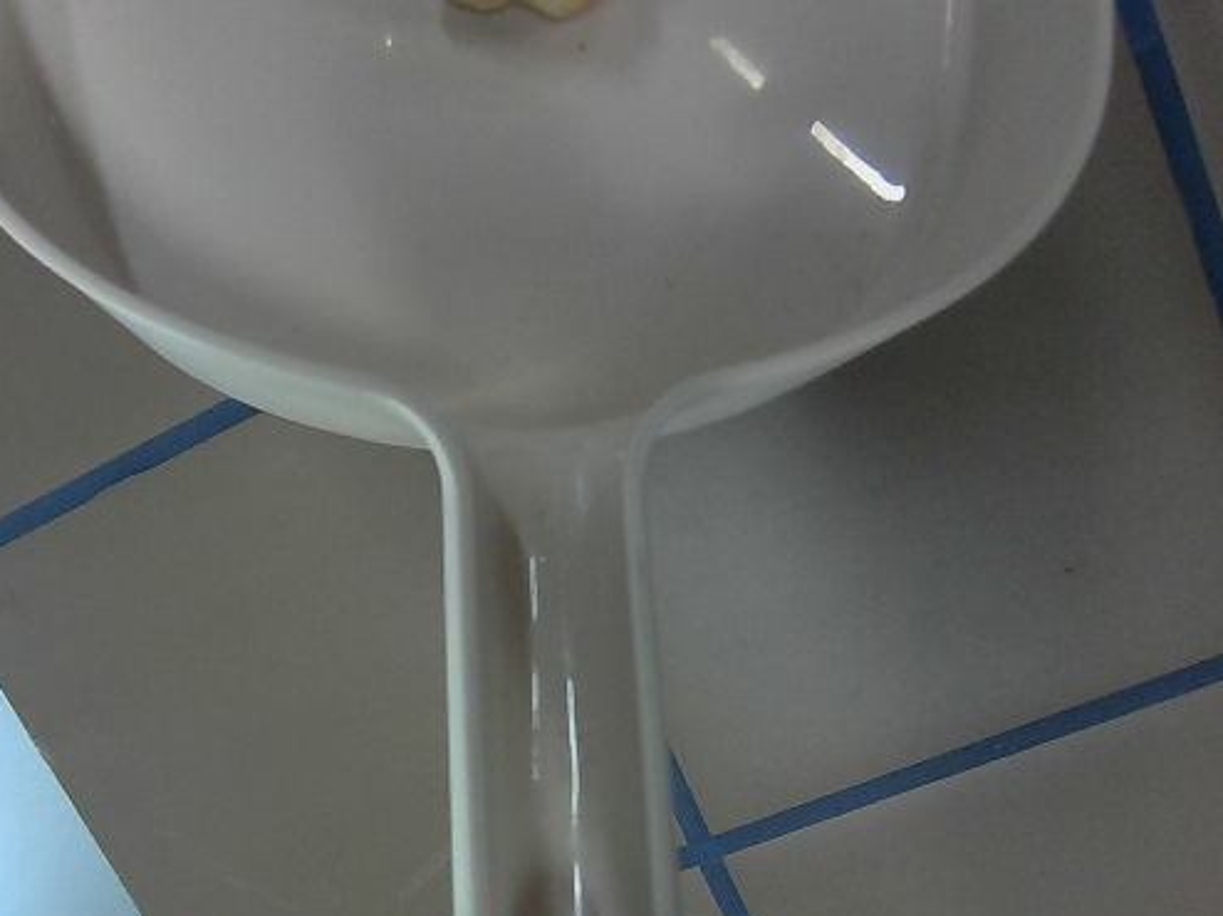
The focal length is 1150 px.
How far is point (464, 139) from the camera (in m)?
0.243
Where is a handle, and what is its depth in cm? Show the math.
Location: (565, 892)
Endpoints: (452, 818), (669, 803)
Size in the image = sqrt((669 - 452)^2 + (818 - 803)^2) = 218 px
True size: about 2.8 cm
Distance = focal length * true size / size in the image = 1150 * 2.8 / 218 = 14.8 cm
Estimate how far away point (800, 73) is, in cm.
23.8
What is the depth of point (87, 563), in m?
0.453
